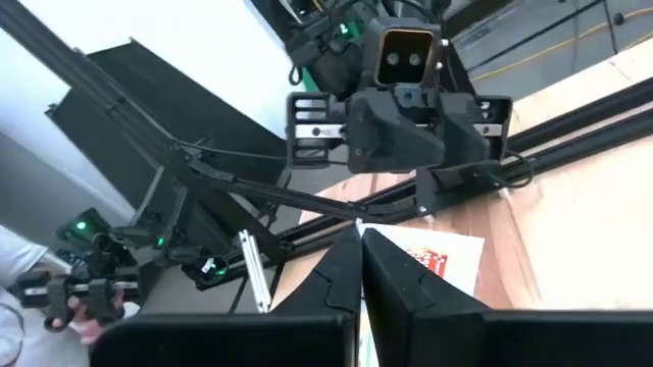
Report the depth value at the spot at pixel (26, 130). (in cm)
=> 277 cm
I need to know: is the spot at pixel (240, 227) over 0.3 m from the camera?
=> Yes
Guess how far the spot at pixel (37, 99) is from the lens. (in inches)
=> 103 in
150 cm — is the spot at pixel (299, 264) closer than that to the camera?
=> Yes
